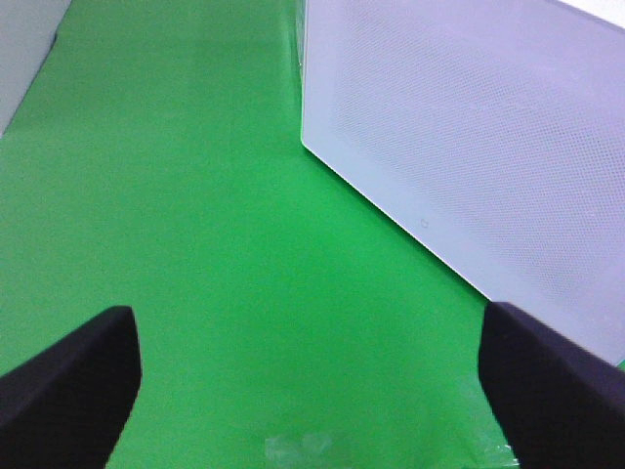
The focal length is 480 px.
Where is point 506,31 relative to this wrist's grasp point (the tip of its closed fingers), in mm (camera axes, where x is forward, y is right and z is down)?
(165, 115, -138)

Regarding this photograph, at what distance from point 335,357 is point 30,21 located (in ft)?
1.823

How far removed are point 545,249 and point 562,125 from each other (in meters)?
0.096

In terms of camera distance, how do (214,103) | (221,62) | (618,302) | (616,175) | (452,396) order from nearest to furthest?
(616,175)
(618,302)
(452,396)
(214,103)
(221,62)

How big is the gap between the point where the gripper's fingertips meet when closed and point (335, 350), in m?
0.279

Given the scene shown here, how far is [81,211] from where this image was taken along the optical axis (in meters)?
0.473

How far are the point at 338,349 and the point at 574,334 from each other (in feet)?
0.578

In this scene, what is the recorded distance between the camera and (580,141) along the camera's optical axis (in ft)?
0.926

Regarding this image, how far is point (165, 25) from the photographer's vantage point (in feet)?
2.298

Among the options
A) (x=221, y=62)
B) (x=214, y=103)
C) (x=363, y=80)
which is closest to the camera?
(x=363, y=80)

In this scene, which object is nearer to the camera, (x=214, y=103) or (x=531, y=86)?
(x=531, y=86)

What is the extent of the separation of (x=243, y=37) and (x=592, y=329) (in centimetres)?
56.0

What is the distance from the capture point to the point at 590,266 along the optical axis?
31.8 cm

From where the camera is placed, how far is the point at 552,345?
0.095m

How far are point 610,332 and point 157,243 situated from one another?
0.371 metres

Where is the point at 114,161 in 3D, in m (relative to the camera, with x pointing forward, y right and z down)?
(0.519, -0.210, -0.055)

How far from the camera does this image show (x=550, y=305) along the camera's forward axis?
36.4 cm

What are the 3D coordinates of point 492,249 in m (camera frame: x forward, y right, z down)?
(0.382, 0.144, 0.029)

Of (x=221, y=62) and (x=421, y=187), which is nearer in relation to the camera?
(x=421, y=187)

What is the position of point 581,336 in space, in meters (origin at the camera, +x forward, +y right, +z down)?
(0.352, 0.196, 0.089)

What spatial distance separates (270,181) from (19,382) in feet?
1.406

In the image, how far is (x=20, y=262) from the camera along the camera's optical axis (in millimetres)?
433

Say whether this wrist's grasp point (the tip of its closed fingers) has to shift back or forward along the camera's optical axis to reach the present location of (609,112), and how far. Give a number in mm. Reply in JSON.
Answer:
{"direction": "forward", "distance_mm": 141}

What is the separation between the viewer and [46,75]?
2.014ft

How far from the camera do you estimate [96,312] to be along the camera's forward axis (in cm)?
40.3

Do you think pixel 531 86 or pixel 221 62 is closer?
pixel 531 86

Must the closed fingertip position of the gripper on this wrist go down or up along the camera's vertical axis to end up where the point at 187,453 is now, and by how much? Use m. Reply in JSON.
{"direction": "down", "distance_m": 0.135}
